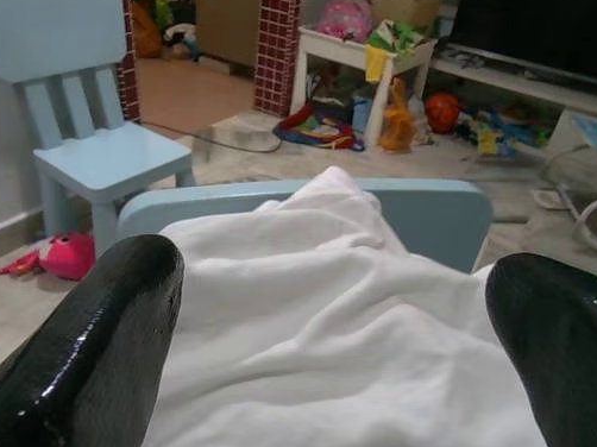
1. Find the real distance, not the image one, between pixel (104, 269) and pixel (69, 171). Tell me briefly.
They're about 114.6 cm apart.
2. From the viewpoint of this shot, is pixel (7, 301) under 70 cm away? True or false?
false
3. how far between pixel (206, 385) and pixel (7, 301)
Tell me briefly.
I get 112.9 cm.
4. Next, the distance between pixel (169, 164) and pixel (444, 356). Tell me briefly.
I get 108.0 cm.
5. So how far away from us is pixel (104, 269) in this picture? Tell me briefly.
8.2 cm or so.
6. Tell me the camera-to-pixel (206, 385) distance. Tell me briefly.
Around 21.2 cm.
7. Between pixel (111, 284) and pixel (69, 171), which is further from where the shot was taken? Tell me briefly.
Pixel (69, 171).
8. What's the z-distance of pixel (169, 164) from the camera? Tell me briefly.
About 119.8 cm.
